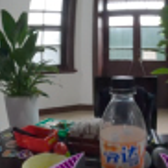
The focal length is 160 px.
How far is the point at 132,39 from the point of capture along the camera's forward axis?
12.678 feet

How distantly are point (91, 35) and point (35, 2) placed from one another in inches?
65.73

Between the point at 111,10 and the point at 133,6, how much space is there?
0.59 m

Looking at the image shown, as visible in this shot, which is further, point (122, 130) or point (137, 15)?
point (137, 15)

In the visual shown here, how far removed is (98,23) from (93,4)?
1.691ft

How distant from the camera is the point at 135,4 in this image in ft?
12.05

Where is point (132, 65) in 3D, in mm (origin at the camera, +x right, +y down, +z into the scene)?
(1203, -479, 3956)

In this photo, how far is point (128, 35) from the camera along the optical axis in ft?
12.73

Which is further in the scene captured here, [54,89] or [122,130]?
[54,89]

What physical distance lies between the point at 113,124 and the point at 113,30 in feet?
13.55

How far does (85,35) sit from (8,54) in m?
3.42

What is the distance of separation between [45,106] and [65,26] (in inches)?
78.96

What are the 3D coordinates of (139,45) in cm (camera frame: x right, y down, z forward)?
(135.5, -99.4, 380.8)

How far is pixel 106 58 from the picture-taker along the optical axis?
413.4 cm

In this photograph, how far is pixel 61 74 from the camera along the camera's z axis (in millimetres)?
3888

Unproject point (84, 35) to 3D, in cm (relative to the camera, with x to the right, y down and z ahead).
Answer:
(-3.5, -119.3, 391.8)

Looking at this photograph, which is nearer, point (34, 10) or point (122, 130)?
point (122, 130)

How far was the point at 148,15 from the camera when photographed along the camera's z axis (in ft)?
11.86

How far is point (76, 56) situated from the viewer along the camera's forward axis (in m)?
4.04

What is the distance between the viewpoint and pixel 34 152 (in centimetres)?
49.4

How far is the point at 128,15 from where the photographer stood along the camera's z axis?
3.78m
